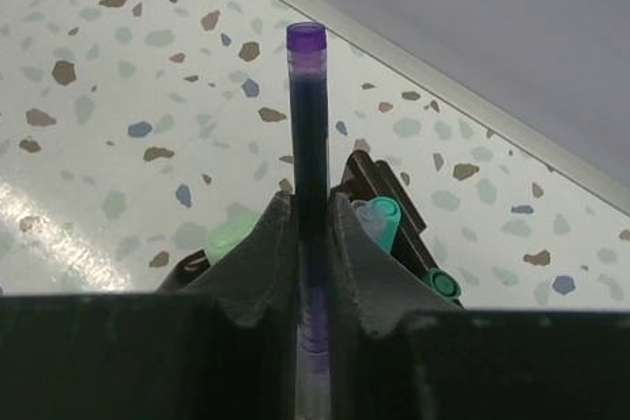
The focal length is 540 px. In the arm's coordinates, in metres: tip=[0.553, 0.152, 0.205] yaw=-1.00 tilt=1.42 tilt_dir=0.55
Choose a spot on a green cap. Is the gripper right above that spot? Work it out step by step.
Green cap: at (440, 276)
Going straight down, the gripper lands at: (312, 207)
Error right in the image ~ 0.045 m
Error up in the image ~ -0.009 m
Image right, in the arm's axes = (cos(yaw), sin(yaw)) = (cos(-1.00), sin(-1.00)) = (0.540, -0.841)
Image up, in the arm's axes = (-sin(yaw), cos(yaw)) = (0.841, 0.540)
Move = error right * image right + error up * image up = 0.045 * (0.540, -0.841) + (-0.009) * (0.841, 0.540) = (0.017, -0.043) m
Target = tip + move = (0.553, 0.152) + (0.017, -0.043) = (0.570, 0.109) m
Distance to move = sqrt(0.017**2 + (-0.043)**2) = 0.046 m
Lined up (within 0.02 m)? 0.046 >= 0.02, so no
